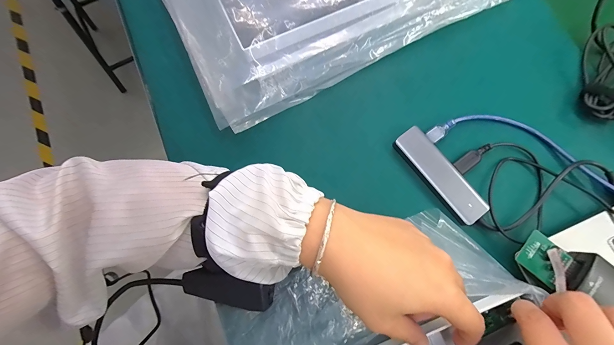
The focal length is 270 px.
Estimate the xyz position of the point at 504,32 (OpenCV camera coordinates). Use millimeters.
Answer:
(216, -152, 297)

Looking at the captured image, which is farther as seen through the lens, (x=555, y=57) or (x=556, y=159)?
(x=555, y=57)

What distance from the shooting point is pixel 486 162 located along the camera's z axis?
0.27 meters

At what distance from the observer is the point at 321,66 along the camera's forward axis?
11.12 inches

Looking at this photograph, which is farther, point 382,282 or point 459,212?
point 459,212

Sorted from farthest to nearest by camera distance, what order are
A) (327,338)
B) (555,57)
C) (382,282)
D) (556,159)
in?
1. (555,57)
2. (556,159)
3. (327,338)
4. (382,282)

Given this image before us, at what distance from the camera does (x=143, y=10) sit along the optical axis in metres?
0.29

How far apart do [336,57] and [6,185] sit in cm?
29.2

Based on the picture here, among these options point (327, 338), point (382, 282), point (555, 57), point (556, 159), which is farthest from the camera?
point (555, 57)

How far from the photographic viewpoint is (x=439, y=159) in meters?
0.27

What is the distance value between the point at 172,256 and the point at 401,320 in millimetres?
170

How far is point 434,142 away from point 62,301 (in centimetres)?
34.0

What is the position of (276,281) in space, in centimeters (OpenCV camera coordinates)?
(-2.4, 8.3, 20.9)

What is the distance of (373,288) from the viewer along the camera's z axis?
174 mm

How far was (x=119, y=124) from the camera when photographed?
1243 mm

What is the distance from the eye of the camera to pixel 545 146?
0.27m

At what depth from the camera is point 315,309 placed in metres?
0.24

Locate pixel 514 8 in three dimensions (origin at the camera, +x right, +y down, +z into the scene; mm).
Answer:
(228, -180, 299)

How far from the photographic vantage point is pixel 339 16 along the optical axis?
267 millimetres

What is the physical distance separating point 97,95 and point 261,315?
1.26 m

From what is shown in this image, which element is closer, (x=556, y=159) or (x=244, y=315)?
(x=244, y=315)

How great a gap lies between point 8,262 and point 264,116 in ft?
0.71

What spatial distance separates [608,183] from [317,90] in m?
0.29
